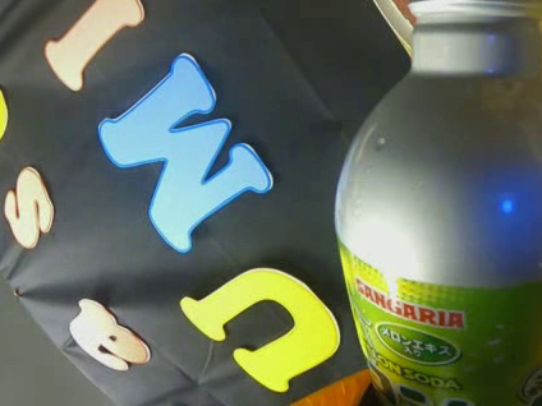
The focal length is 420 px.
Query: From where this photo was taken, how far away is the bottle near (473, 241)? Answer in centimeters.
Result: 6.4 cm
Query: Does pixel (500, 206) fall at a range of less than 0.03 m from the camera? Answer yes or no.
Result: no
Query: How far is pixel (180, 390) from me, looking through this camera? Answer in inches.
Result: 40.1 in
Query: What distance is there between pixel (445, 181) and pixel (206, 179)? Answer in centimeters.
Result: 79.5 cm
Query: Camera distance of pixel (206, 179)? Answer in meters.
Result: 0.843 m
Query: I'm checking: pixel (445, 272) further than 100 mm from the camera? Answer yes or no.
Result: no
